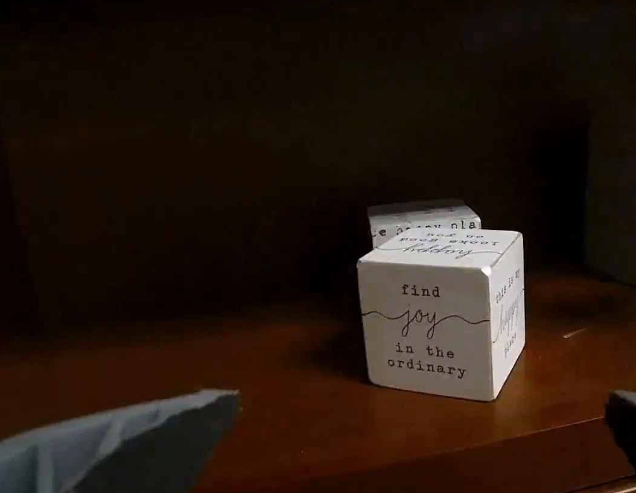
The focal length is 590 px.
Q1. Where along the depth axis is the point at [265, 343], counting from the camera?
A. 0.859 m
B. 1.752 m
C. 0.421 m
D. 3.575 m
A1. C. 0.421 m

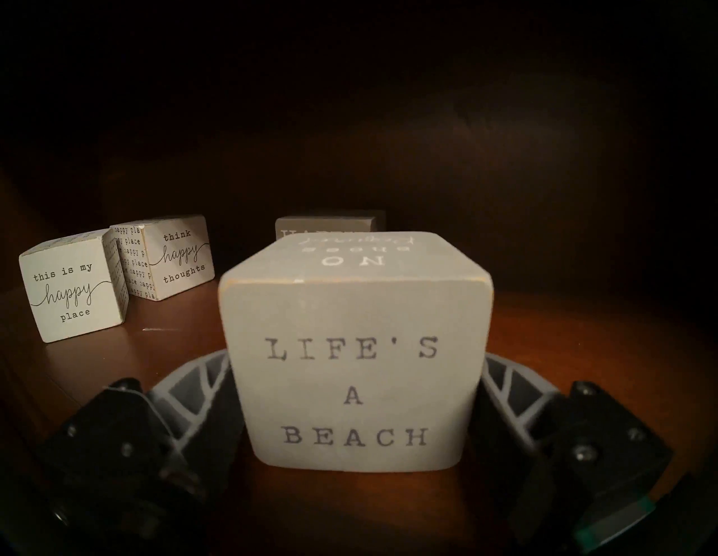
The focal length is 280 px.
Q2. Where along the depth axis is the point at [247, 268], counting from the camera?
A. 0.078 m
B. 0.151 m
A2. A. 0.078 m

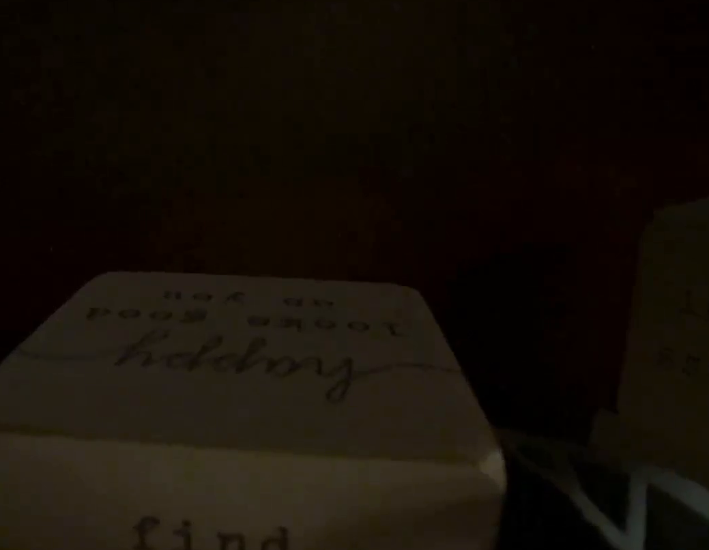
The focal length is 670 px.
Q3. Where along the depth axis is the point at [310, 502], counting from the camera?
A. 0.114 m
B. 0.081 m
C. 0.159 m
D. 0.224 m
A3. B. 0.081 m

